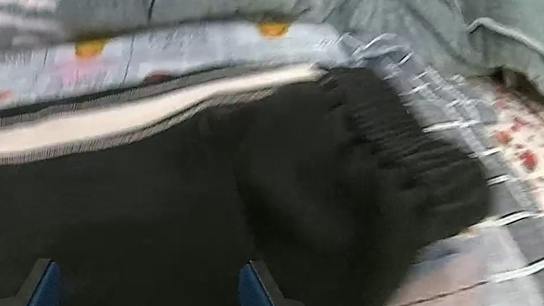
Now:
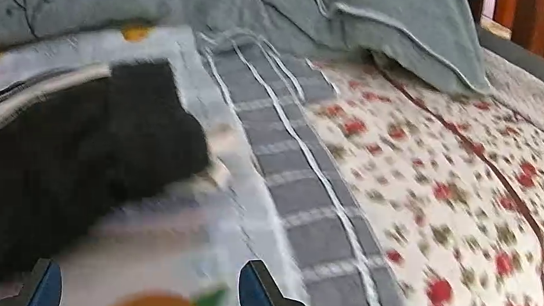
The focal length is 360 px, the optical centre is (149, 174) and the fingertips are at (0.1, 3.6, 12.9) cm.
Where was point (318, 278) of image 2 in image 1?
out of view
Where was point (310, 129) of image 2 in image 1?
[504, 161]
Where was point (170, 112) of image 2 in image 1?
[424, 138]
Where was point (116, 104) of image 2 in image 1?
[360, 118]
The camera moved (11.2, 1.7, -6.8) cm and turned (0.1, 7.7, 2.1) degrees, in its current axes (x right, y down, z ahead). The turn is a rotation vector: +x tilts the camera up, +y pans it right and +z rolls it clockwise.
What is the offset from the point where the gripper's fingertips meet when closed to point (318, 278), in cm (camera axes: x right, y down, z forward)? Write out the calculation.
In image 1: out of view, so can't triangulate
Depth ≈ 16.2 cm
Right of the camera ≈ 8.5 cm
Down from the camera ≈ 5.2 cm
Offset = (right, down, depth) - fingertips = (8.5, 5.2, 16.2) - (0.1, 3.6, 12.9) = (8.4, 1.6, 3.3) cm
Is that point where the fingertips would close? no
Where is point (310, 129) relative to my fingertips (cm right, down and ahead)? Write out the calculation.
In image 1: (504, 161)
Lens distortion: too large to triangulate
Depth ≈ 27.2 cm
Right of the camera ≈ 13.2 cm
Down from the camera ≈ -3.7 cm
Offset = (right, down, depth) - fingertips = (13.2, -3.7, 27.2) - (0.1, 3.6, 12.9) = (13.1, -7.3, 14.3) cm
Is that point where the fingertips would close? no
